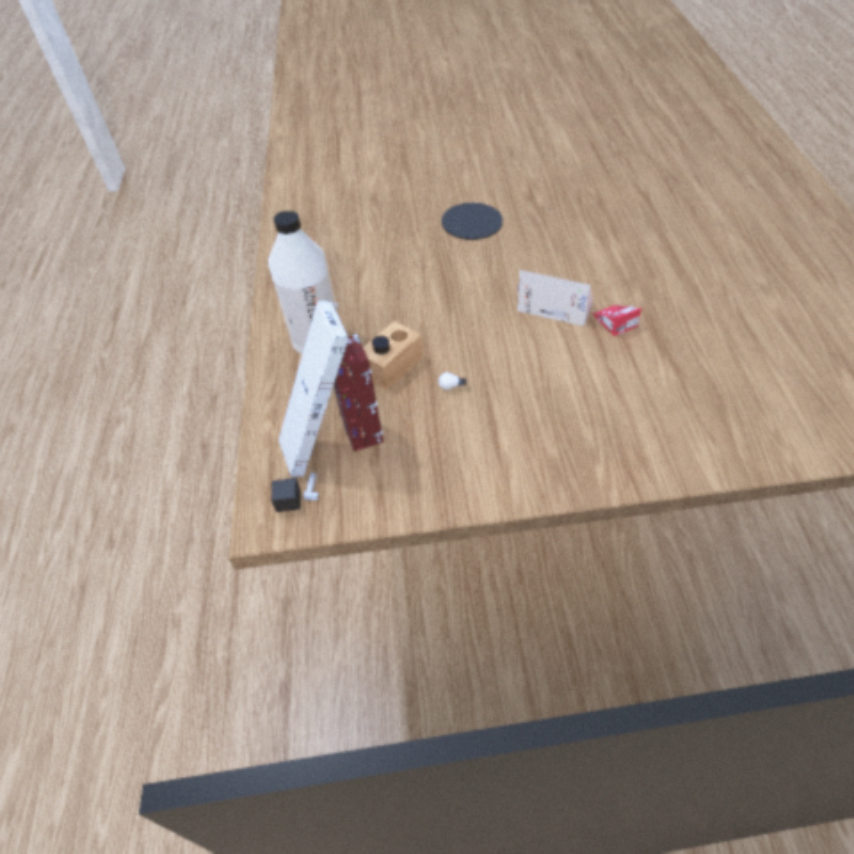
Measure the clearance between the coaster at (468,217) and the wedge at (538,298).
5.6in
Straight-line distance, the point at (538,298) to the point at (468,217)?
10.3in
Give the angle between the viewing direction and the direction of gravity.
40 deg
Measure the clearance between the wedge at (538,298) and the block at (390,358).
6.4in
